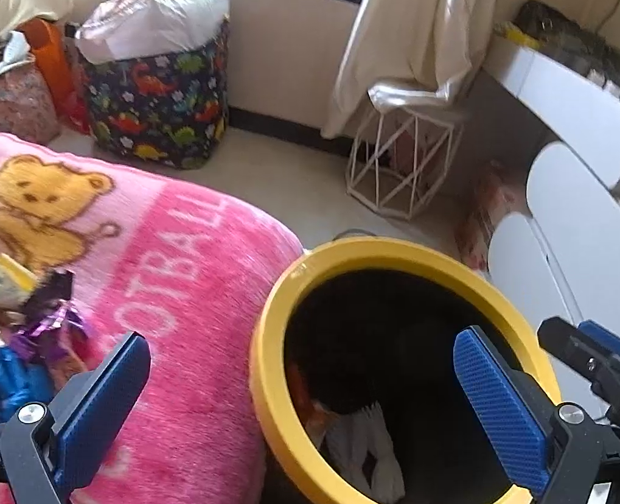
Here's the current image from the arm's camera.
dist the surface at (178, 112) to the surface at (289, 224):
0.503 m.
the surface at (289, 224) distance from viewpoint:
1.179 m.
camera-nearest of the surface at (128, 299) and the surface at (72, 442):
The surface at (72, 442).
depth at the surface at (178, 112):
1.065 m.
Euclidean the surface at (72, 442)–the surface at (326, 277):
0.258 m.
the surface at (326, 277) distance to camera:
0.310 m.
